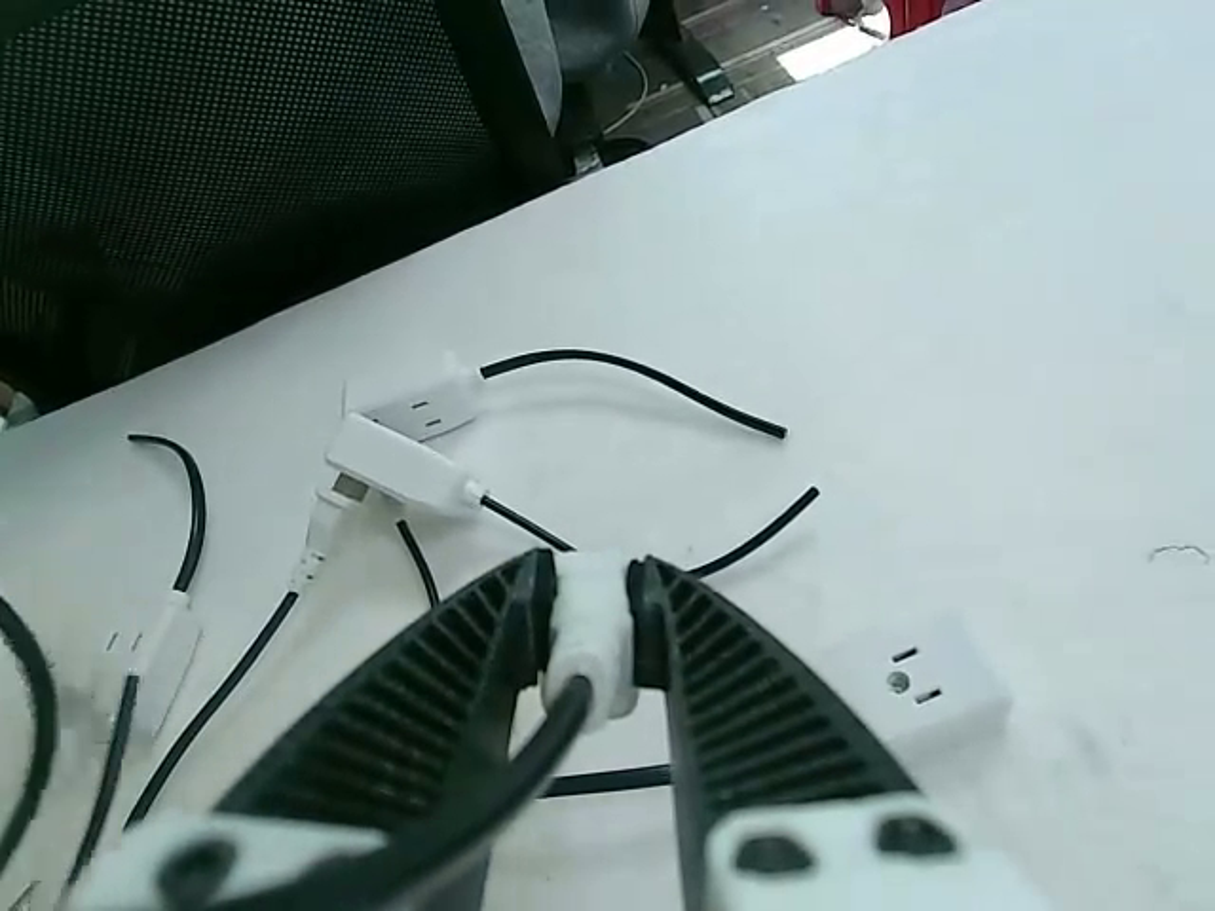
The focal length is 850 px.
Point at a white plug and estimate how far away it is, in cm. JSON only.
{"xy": [593, 655], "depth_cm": 11.8}
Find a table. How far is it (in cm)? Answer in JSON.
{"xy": [1024, 285], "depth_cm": 30.9}
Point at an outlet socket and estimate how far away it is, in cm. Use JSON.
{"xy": [925, 682], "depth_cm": 22.8}
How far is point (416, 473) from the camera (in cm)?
29.5
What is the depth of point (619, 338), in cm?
35.4
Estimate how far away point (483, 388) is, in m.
0.36
